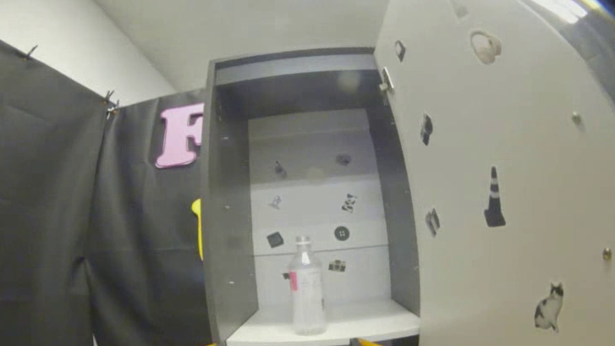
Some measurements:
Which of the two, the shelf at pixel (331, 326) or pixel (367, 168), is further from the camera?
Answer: Pixel (367, 168)
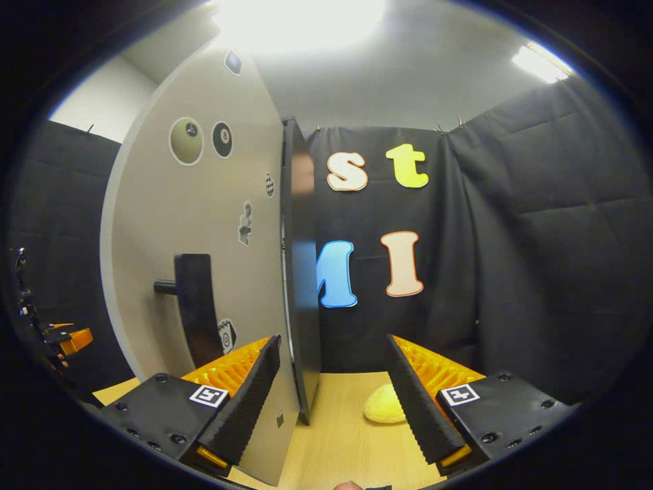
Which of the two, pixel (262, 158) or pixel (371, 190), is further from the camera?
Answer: Pixel (371, 190)
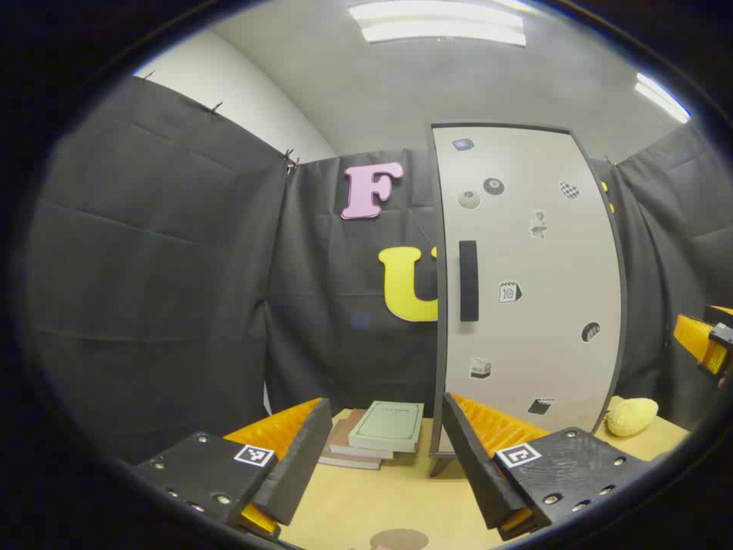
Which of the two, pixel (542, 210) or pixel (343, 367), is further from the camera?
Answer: Pixel (343, 367)
